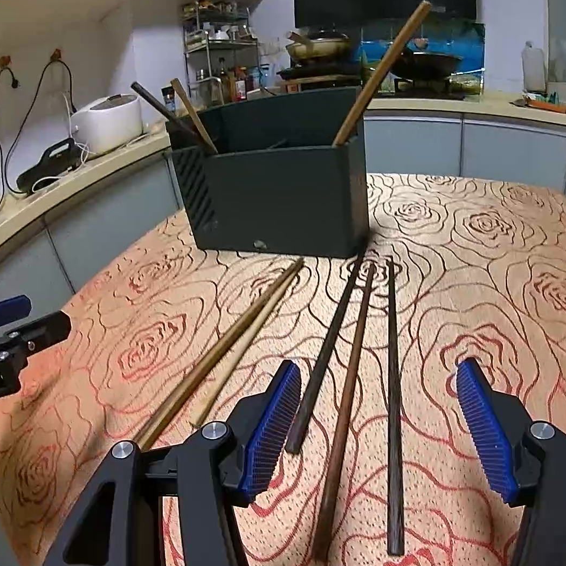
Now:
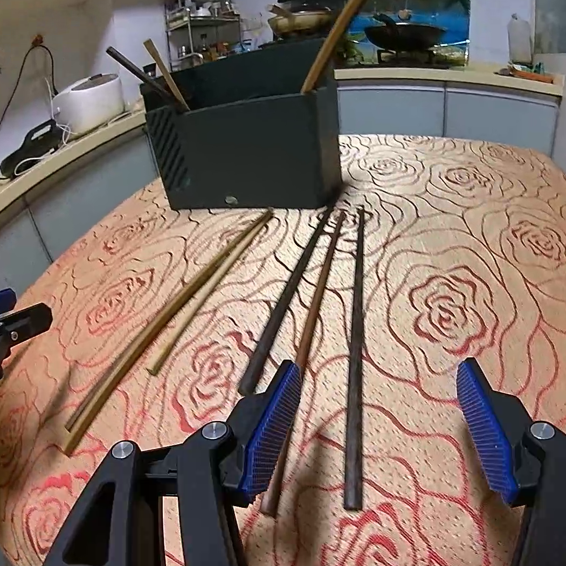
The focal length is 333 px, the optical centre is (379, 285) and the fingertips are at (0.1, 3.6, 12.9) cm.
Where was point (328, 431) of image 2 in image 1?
[371, 486]
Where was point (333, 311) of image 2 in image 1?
[371, 371]
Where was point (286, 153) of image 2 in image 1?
[317, 204]
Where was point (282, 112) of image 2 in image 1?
[313, 163]
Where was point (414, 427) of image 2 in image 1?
[448, 482]
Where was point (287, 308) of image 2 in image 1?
[326, 367]
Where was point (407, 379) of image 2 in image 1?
[441, 438]
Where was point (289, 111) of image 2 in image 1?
[321, 162]
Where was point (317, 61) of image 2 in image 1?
[351, 115]
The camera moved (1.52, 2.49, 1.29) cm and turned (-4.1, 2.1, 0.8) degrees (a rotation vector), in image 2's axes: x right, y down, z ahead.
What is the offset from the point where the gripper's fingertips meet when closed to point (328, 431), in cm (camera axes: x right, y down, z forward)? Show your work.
Same point in image 1: (371, 486)
Lens distortion: too large to triangulate
Depth by eye ≈ 13.9 cm
Right of the camera ≈ -2.3 cm
Down from the camera ≈ 6.6 cm
From the fingertips = (right, down, depth) - fingertips = (-2.3, 6.6, 13.9) - (0.1, 3.6, 12.9) = (-2.4, 3.0, 1.0) cm
Between the fingers? no
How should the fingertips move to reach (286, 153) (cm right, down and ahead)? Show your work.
Same point in image 1: (317, 204)
Lens distortion: too large to triangulate
Depth by eye ≈ 27.6 cm
Right of the camera ≈ -8.4 cm
Down from the camera ≈ -11.9 cm
From the fingertips = (right, down, depth) - fingertips = (-8.4, -11.9, 27.6) - (0.1, 3.6, 12.9) = (-8.5, -15.5, 14.7) cm
Between the fingers? no
